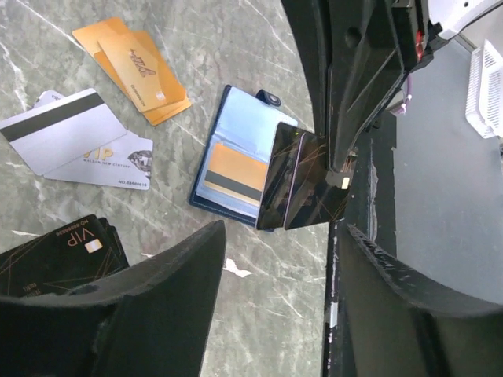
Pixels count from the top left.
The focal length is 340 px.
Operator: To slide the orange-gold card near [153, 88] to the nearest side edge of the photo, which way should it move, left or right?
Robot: Left
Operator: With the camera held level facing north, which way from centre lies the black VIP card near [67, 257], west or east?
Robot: West
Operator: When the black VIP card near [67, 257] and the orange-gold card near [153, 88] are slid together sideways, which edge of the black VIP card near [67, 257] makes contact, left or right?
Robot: Right
